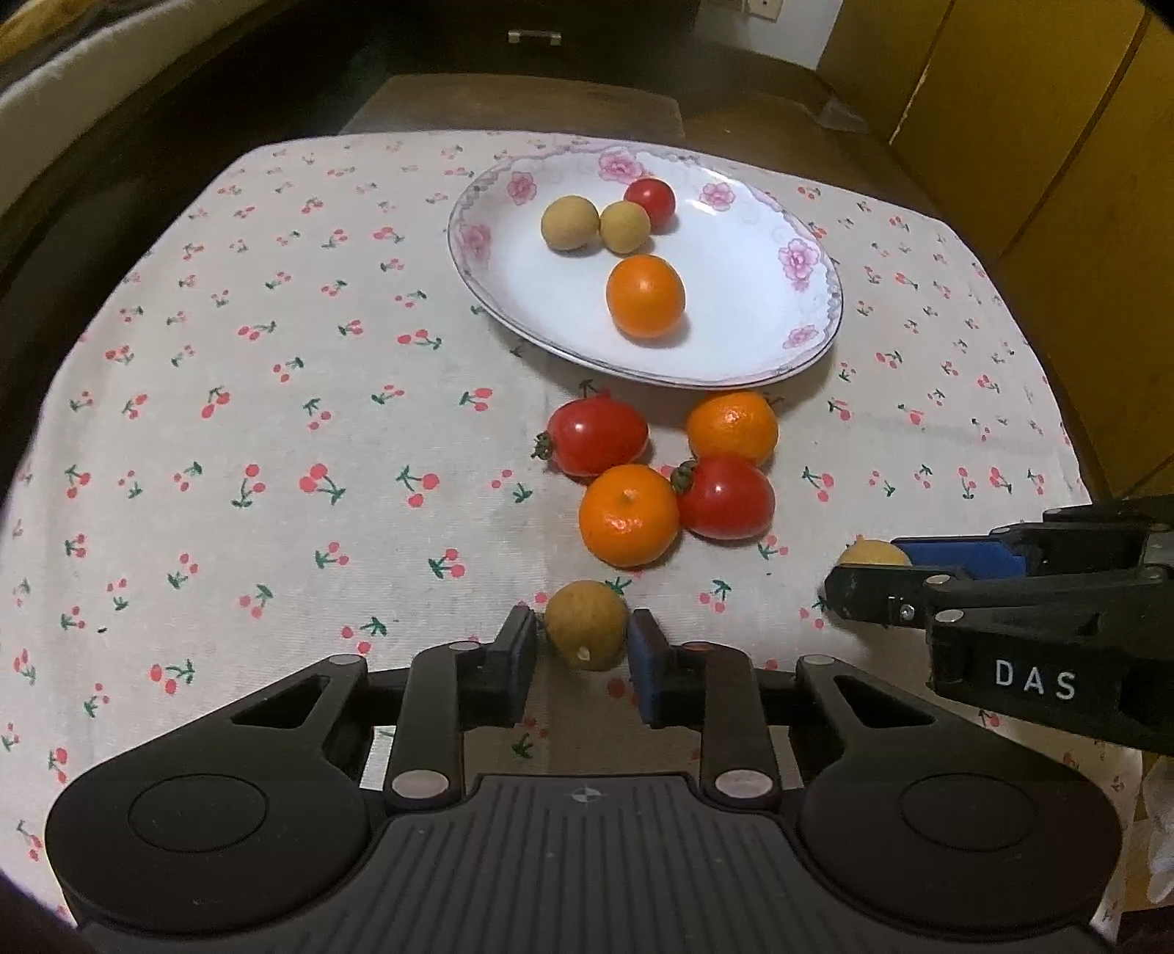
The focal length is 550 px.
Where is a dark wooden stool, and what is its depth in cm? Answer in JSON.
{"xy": [514, 103], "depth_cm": 37.2}
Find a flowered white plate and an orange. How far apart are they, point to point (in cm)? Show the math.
Flowered white plate: pixel (742, 309), depth: about 25.2 cm
Orange: pixel (646, 296), depth: about 21.2 cm
Difference across the image: about 5.3 cm
Depth difference = 25.2 - 21.2 = 4.0 cm
Distance = sqrt(difference across the image^2 + depth difference^2) = sqrt(5.3^2 + 4.0^2) = 6.6 cm
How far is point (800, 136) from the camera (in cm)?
100.5
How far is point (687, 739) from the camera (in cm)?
16.4
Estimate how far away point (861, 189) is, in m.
0.920
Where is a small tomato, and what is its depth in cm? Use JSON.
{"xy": [650, 200], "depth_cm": 25.7}
